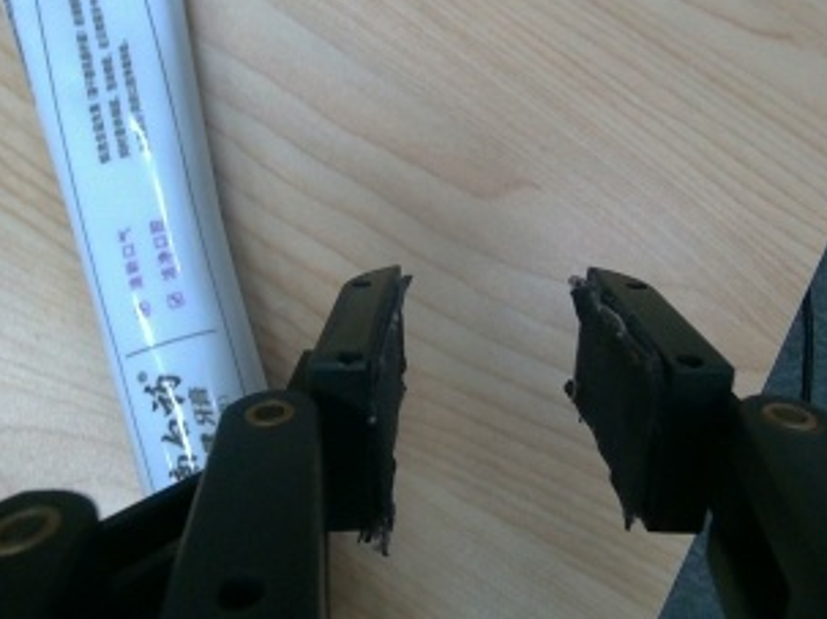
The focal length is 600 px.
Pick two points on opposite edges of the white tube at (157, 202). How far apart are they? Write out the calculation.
Physical span ≈ 3.1 cm
Edges: (74, 227), (215, 186)
Apparent span = √((215 − 74)² + (227 − 186)²) = 147 px
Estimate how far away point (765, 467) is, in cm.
6.0
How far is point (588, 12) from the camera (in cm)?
18.4
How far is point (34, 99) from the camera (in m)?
0.136
